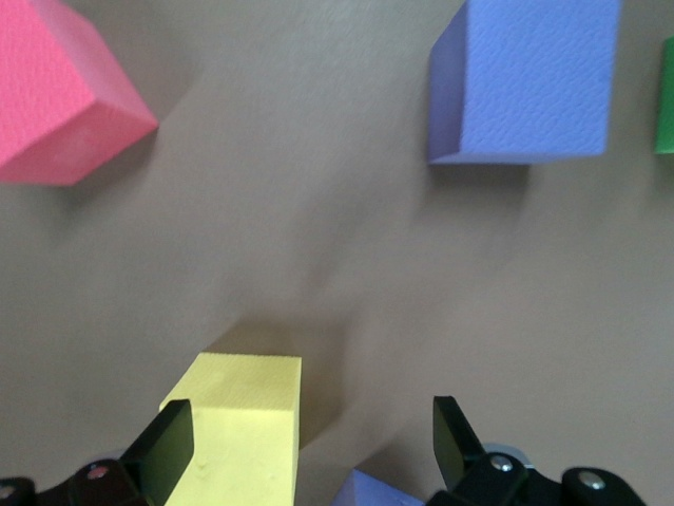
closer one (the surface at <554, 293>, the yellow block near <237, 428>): The yellow block near <237, 428>
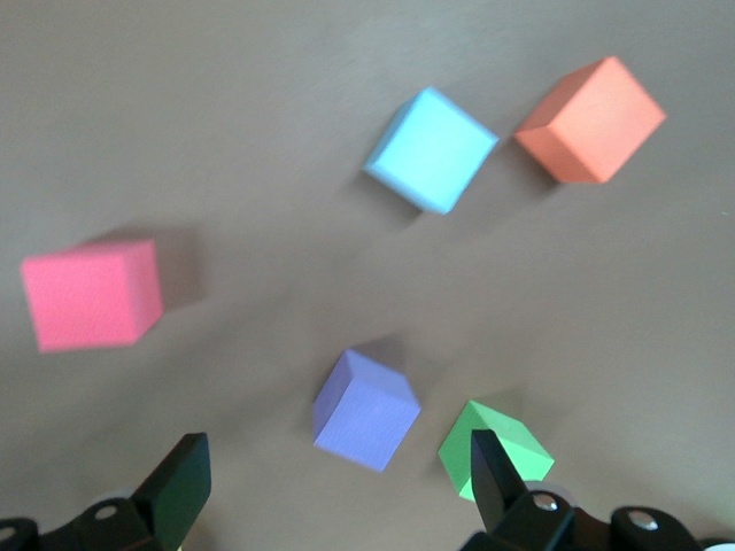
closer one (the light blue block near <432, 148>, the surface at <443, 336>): The light blue block near <432, 148>
